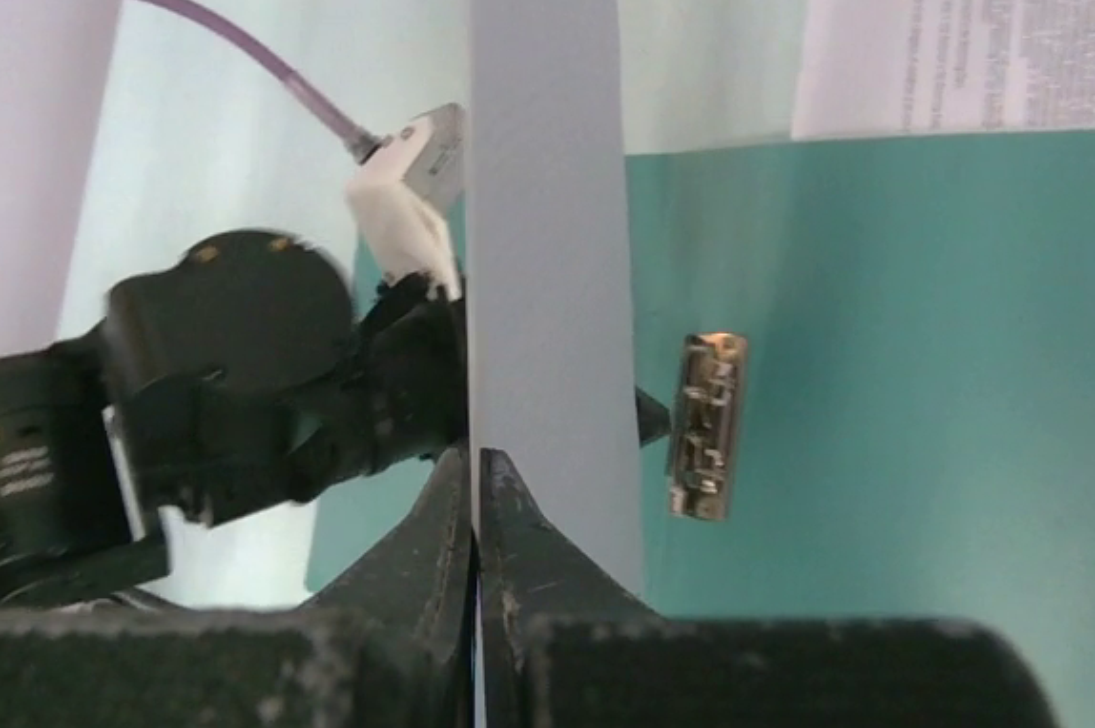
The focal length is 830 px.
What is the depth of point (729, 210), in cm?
45.5
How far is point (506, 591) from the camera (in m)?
0.08
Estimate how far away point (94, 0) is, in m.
0.85
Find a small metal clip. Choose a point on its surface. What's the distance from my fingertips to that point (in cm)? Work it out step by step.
Where the fingertips would meet: at (475, 451), depth ≈ 14.9 cm
Small metal clip: at (706, 414), depth ≈ 44.1 cm
Forward = object depth - fingertip depth = 44.1 - 14.9 = 29.2 cm
Right of the fingertips ≈ 12.3 cm
Down from the fingertips ≈ 1.4 cm
Total distance = √(forward² + right² + down²) = √(29.2² + 12.3² + 1.4²) = 31.7 cm
